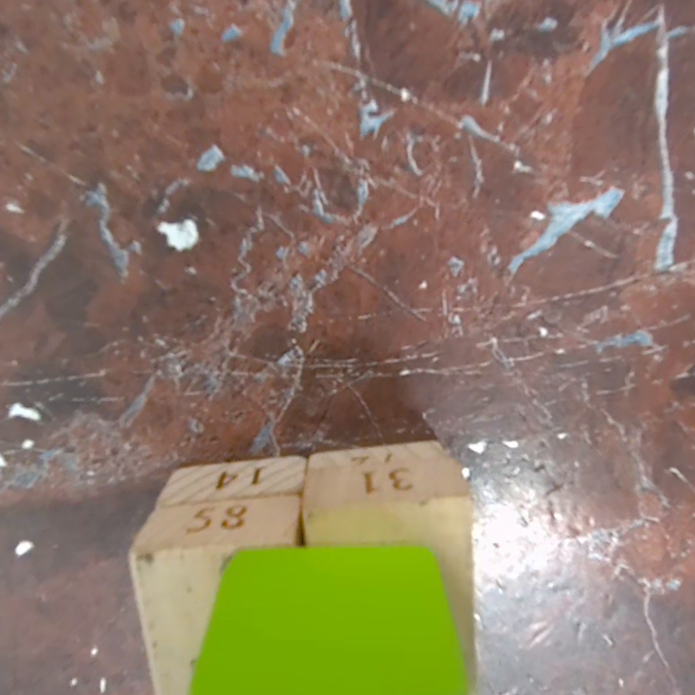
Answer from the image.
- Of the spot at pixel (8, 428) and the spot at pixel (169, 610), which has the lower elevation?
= spot at pixel (8, 428)
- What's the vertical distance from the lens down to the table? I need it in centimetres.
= 11.5
